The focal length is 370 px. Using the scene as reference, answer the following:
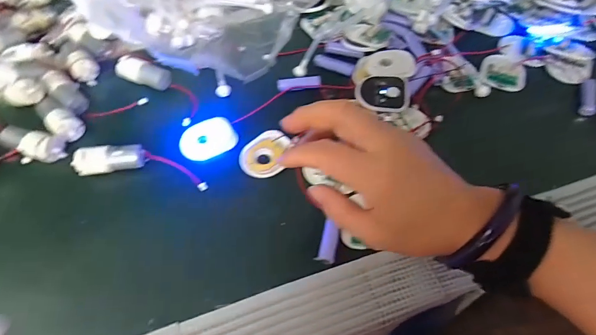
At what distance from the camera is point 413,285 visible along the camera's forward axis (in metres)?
0.318

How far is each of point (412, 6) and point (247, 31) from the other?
0.216 metres

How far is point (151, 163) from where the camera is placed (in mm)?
394

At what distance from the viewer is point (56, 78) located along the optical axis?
1.430 ft

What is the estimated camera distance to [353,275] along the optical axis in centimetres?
32.0

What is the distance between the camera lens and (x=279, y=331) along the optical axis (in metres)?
0.304

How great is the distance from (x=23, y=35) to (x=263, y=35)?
31.1cm

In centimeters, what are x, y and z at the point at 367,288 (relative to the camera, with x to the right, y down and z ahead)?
(5.9, 10.4, 31.6)

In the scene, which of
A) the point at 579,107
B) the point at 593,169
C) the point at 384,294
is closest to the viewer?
the point at 384,294

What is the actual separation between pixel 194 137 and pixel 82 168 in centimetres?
11.3

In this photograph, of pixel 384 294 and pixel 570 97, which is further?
pixel 570 97

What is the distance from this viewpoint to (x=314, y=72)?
0.459m

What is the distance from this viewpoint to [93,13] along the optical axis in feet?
1.484

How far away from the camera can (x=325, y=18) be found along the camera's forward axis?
489 millimetres

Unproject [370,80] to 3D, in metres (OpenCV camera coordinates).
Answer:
(0.084, -0.102, 0.433)

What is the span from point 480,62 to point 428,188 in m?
0.292

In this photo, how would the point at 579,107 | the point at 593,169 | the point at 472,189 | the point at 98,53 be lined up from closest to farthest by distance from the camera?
the point at 472,189 → the point at 593,169 → the point at 579,107 → the point at 98,53

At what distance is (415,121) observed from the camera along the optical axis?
1.379ft

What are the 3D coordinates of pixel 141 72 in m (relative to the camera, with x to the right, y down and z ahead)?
(-0.188, -0.113, 0.444)

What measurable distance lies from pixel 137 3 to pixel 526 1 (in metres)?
0.528

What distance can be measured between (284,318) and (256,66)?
303 mm

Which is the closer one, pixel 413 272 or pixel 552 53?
pixel 413 272

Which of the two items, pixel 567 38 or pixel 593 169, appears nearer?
pixel 593 169
